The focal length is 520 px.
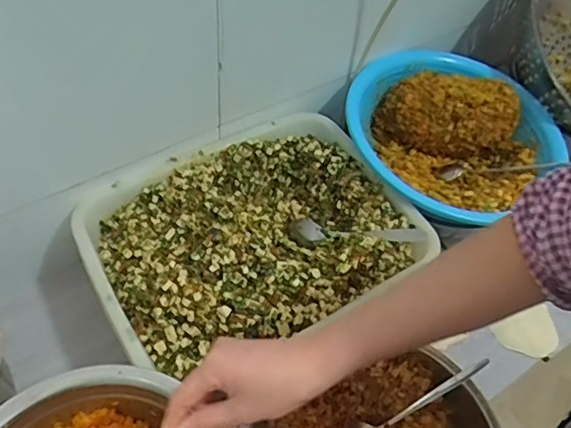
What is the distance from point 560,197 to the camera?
39.9cm

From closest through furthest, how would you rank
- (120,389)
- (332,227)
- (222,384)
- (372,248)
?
(222,384)
(120,389)
(372,248)
(332,227)

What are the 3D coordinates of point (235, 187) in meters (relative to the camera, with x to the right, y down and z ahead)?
(-0.069, -0.036, 0.730)

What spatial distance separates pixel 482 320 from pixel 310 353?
0.150 m

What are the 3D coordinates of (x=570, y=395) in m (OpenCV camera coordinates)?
(0.834, 0.531, 1.532)

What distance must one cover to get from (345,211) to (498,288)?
29.9 cm

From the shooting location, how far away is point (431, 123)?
32.33 inches

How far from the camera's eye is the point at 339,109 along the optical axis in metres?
0.866

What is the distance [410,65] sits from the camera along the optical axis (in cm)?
87.5

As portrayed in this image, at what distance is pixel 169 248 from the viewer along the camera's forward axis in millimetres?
629

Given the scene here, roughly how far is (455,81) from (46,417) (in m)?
0.718

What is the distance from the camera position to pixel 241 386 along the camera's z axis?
0.406m

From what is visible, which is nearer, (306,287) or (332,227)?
(306,287)

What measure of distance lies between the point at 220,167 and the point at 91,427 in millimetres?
357

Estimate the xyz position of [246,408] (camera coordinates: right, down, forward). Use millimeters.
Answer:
(-31, 153, 412)

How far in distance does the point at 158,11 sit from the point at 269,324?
0.368 m

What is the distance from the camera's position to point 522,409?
1549 millimetres

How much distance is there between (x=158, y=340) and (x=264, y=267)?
142mm

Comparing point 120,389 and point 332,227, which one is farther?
point 332,227

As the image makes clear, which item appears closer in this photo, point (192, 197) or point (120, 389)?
point (120, 389)

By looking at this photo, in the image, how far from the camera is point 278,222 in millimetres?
701

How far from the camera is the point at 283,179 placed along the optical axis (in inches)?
30.77

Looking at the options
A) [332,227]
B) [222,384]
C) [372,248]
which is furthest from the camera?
[332,227]
